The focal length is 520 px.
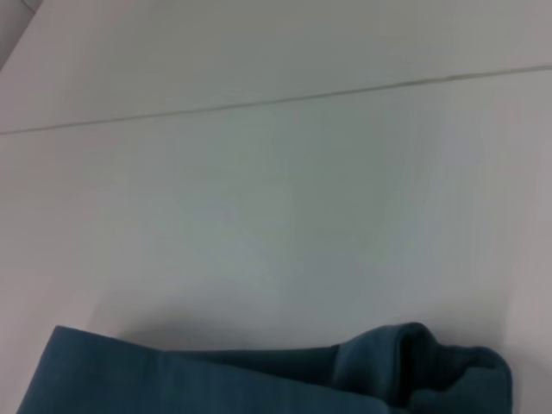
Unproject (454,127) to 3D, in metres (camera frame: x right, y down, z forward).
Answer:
(0.098, -0.047, 0.300)

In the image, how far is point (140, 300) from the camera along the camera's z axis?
35.5 centimetres

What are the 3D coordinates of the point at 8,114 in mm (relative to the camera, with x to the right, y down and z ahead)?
(-322, -111, 620)

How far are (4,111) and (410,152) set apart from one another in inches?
20.68

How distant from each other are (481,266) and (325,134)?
13.9 cm

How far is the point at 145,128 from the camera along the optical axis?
460 mm

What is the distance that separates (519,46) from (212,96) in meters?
0.234

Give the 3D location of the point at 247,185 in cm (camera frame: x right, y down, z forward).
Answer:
(-2.4, -1.6, 36.0)

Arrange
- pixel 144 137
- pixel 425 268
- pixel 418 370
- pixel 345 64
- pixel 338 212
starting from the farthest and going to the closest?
1. pixel 144 137
2. pixel 345 64
3. pixel 338 212
4. pixel 425 268
5. pixel 418 370

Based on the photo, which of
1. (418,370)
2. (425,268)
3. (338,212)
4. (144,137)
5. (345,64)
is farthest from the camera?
(144,137)

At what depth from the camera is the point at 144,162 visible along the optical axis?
0.435 m

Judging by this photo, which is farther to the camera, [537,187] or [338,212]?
[338,212]

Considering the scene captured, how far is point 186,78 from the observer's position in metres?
0.467

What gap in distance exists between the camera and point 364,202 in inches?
11.98

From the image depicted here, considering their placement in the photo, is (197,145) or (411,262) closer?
(411,262)

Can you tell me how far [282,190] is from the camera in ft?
1.120

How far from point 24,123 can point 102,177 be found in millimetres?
196

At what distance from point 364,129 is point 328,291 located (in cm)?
11.0

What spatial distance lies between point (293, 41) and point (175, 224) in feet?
0.565

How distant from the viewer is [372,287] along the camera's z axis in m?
0.274

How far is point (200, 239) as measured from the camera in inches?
14.05

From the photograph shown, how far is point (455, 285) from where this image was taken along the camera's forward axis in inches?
9.97

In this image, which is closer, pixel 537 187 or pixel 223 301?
pixel 537 187
